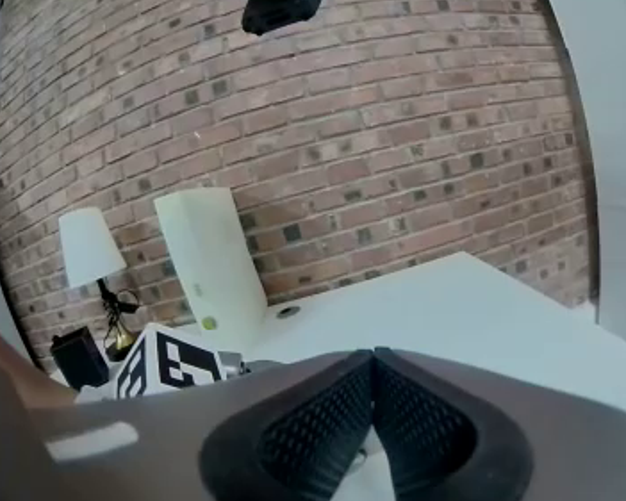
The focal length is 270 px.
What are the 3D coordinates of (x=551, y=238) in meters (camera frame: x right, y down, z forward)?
(0.754, -0.019, 0.651)

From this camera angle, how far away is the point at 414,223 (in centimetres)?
66.7

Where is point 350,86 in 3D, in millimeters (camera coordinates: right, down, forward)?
(80, -407, 592)

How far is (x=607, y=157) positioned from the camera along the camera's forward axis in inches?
17.99

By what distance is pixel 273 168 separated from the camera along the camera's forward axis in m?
0.657

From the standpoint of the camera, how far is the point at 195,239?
457 mm

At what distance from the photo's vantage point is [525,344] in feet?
0.917

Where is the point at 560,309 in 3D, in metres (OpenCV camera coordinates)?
(0.361, 0.102, 0.297)

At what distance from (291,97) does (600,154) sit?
911 mm

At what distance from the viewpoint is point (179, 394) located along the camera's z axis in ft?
0.256

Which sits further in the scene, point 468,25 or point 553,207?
point 553,207

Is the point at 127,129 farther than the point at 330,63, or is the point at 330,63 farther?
the point at 127,129

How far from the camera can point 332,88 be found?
59.7cm

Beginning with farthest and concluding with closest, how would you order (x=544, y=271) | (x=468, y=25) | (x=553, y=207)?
(x=544, y=271) → (x=553, y=207) → (x=468, y=25)

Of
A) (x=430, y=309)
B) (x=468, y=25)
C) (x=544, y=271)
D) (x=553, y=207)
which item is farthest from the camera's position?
(x=544, y=271)

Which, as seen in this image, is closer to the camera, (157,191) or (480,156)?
(480,156)

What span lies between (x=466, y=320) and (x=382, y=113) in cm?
51.7

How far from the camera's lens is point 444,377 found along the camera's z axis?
0.080m

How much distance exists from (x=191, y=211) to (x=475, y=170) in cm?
68.3

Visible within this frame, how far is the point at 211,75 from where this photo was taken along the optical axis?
0.609 meters

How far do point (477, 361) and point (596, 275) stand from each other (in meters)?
0.919

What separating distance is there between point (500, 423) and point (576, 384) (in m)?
0.284
